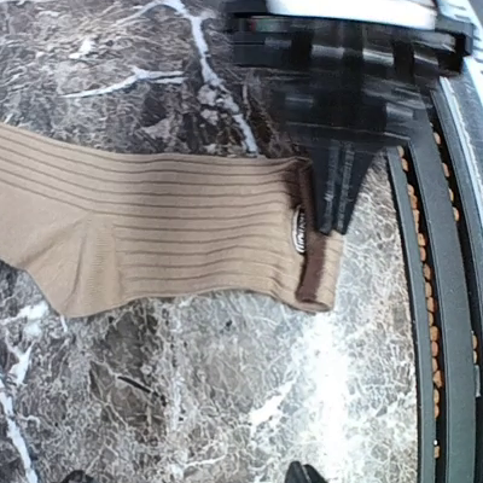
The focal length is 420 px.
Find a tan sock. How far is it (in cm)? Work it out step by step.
Pixel: (109, 230)
Opposite edges: (106, 310), (127, 154)
Size in pixels = √((127 - 106)² + (310 - 154)²) = 157 px
Real size ≈ 8.2 cm
Distance = focal length × real size / size in pixels = 420 × 8.2 / 157 = 21.9 cm
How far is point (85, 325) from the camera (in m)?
0.199
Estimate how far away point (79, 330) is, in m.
0.198
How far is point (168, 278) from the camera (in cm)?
20.0
